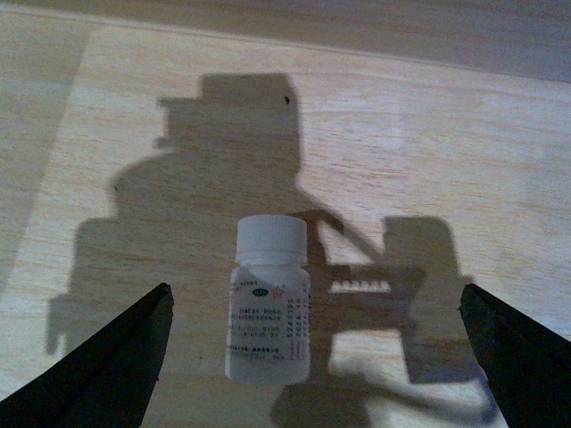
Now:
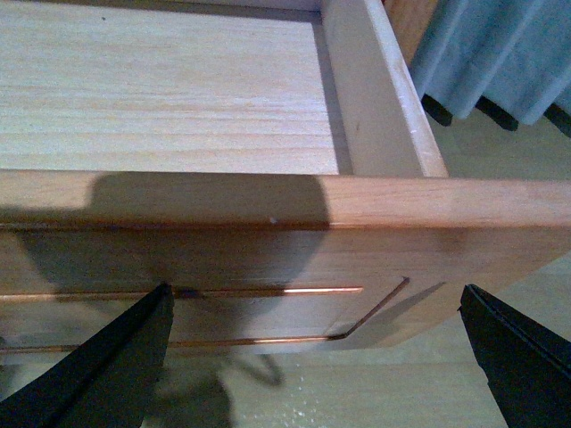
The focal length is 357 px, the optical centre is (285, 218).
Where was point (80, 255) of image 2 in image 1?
moved
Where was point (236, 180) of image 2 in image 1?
moved
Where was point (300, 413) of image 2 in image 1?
out of view
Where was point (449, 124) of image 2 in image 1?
out of view
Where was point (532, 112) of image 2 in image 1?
out of view
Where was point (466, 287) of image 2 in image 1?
on the gripper
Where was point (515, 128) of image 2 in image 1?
out of view
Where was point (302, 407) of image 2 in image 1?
out of view
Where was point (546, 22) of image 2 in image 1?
out of view
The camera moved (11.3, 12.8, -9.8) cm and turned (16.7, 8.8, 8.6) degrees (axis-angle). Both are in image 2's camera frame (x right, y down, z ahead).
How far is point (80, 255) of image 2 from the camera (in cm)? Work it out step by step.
Match in image 1: it moved, so can't triangulate
Depth by eye ≈ 8.2 cm
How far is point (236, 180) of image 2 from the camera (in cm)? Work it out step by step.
Match in image 1: it moved, so can't triangulate
Depth by eye ≈ 7.8 cm
